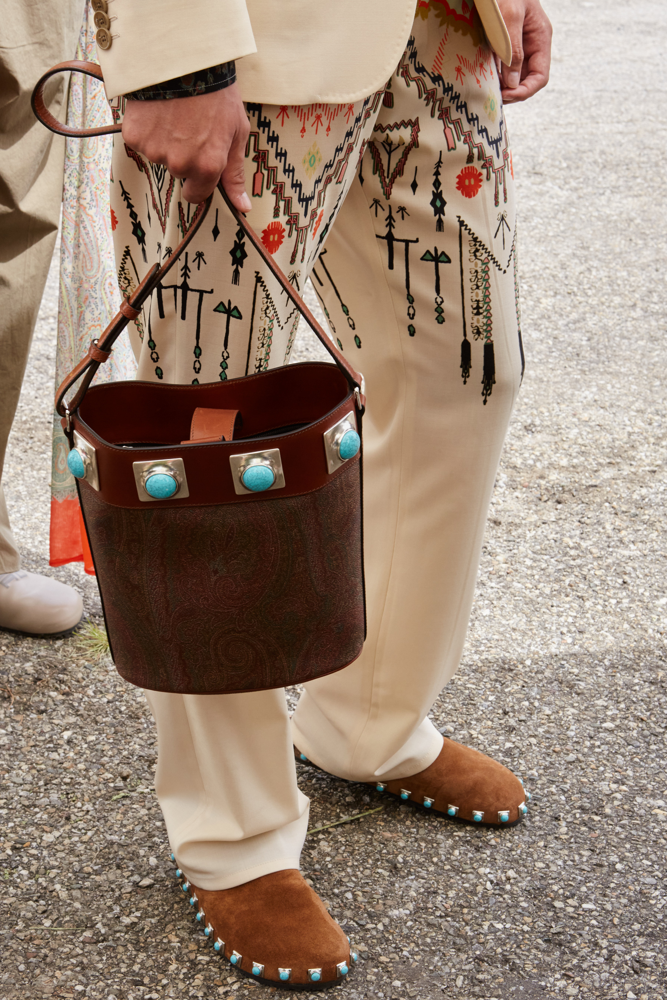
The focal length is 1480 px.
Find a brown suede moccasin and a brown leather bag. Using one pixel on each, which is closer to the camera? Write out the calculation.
Brown suede moccasin: at (462, 787), depth ≈ 142.3 cm
Brown leather bag: at (218, 507), depth ≈ 100.8 cm
Comparison: 100.8 < 142.3
Answer: brown leather bag
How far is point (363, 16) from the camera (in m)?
1.027
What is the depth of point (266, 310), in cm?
107.6
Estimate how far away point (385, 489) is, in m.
1.327
